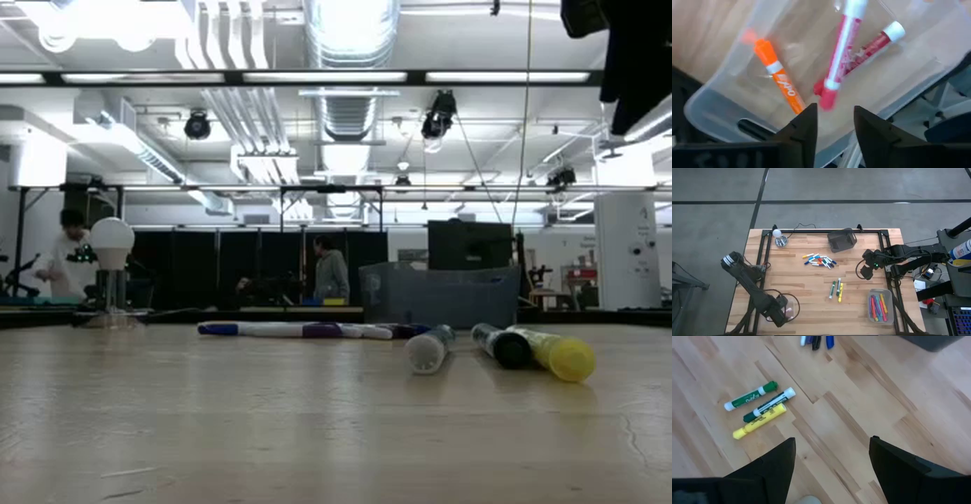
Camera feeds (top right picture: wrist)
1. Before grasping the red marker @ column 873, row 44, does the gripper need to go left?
no
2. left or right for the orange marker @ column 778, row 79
left
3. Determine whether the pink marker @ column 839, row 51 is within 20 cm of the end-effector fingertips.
yes
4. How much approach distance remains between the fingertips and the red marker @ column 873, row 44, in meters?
0.074
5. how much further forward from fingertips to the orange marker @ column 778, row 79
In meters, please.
0.070
